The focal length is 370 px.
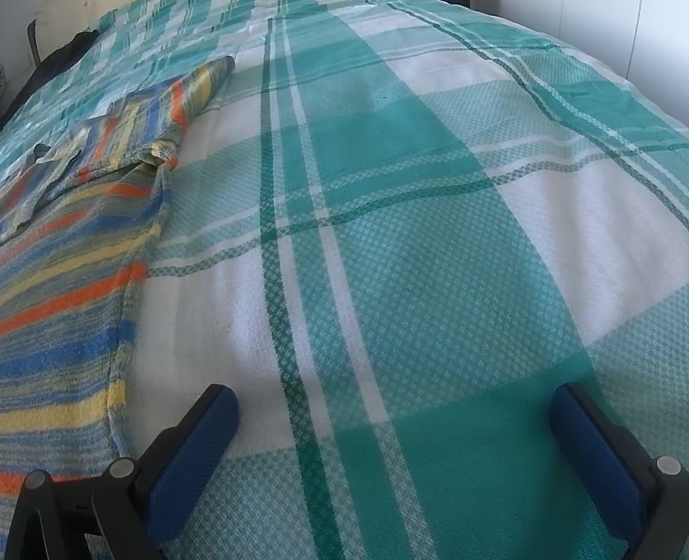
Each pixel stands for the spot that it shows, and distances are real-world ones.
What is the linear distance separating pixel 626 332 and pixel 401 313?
3.00 inches

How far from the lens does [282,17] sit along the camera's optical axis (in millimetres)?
474

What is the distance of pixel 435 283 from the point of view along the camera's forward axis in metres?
0.118

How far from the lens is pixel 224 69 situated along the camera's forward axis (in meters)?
0.288

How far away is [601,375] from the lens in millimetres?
86

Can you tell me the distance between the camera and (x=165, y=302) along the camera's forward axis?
13.0cm

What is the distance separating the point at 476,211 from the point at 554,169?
5.2cm

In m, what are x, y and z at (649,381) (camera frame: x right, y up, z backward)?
(0.092, -0.032, -0.080)

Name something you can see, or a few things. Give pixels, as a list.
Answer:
- sweater (31,302)

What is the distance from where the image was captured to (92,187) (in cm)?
20.1

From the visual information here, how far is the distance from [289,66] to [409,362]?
0.961ft

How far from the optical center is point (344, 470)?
85 millimetres

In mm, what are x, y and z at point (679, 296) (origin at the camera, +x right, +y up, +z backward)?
(122, -7, -92)

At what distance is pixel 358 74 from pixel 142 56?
94.7 centimetres

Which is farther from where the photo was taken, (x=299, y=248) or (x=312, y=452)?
(x=299, y=248)

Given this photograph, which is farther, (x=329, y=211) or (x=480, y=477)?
(x=329, y=211)

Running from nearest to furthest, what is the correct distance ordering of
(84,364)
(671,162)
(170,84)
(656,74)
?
(84,364) → (671,162) → (170,84) → (656,74)

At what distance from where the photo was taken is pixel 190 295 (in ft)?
0.430
